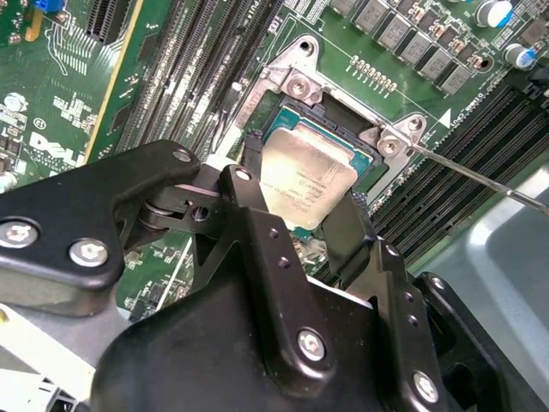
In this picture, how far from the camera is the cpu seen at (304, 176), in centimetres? 14.6 cm
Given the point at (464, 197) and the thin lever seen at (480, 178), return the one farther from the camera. the point at (464, 197)
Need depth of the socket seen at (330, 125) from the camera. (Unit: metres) 0.141 m
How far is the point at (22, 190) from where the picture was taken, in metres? 0.066 m
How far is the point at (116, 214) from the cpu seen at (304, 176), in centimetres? 8.6 cm
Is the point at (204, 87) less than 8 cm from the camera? no
